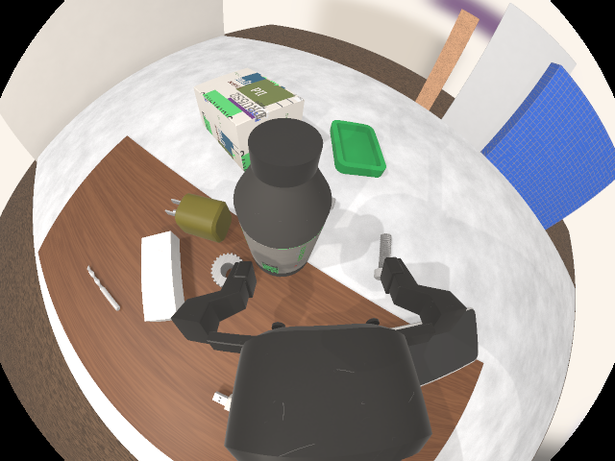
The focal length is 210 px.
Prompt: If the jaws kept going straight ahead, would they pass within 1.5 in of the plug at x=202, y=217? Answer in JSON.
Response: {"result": false}

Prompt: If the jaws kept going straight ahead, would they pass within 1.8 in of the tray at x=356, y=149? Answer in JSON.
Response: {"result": false}

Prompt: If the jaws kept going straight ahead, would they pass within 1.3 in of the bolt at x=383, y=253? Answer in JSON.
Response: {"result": false}

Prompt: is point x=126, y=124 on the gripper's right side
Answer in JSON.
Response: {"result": false}

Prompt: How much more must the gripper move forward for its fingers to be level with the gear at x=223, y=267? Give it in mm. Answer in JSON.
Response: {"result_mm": 31}

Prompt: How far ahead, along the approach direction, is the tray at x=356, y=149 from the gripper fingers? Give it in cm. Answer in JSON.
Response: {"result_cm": 18.5}

